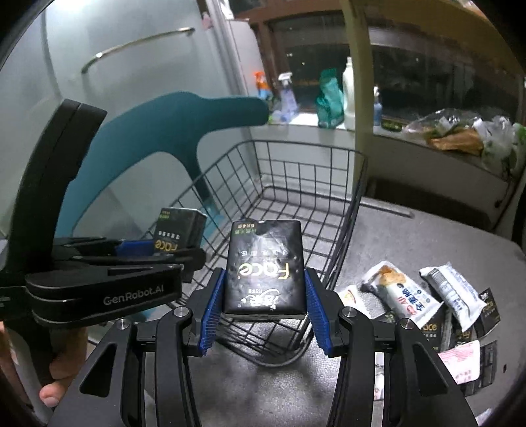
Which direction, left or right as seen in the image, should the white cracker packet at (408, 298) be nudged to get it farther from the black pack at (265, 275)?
right

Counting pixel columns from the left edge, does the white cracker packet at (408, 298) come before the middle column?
no

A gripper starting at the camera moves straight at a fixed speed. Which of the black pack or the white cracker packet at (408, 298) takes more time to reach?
the white cracker packet

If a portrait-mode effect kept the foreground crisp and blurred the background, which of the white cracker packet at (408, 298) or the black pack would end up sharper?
the black pack

